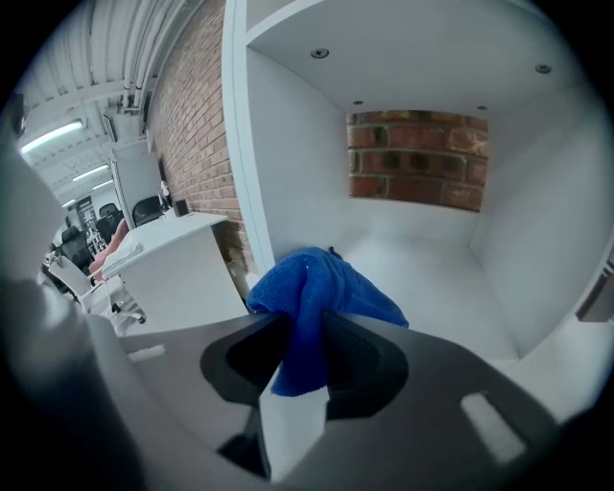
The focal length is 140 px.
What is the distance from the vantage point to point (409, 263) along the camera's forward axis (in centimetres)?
19.0

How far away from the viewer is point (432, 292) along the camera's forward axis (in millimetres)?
140

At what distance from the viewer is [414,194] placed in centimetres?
28.5

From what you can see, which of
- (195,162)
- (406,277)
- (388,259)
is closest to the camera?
(406,277)

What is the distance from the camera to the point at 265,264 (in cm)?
14.2

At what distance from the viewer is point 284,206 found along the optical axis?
0.130 metres

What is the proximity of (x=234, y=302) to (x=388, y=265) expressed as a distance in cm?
97.2

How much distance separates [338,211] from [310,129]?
13.7 centimetres

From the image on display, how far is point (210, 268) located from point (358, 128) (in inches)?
34.29

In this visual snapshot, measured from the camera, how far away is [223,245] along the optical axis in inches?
38.75

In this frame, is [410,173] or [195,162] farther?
[195,162]

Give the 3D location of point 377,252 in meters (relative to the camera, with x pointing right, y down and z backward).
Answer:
(0.118, 0.017, -0.224)

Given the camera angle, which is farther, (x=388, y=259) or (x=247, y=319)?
(x=388, y=259)

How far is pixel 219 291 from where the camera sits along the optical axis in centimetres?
76.8

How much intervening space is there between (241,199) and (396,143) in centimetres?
35.0

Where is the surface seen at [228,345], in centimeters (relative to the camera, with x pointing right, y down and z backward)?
(-3.2, 4.3, -4.9)

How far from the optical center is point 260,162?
0.323 feet

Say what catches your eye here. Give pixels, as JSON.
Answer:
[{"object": "blue cloth", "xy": [320, 287]}]
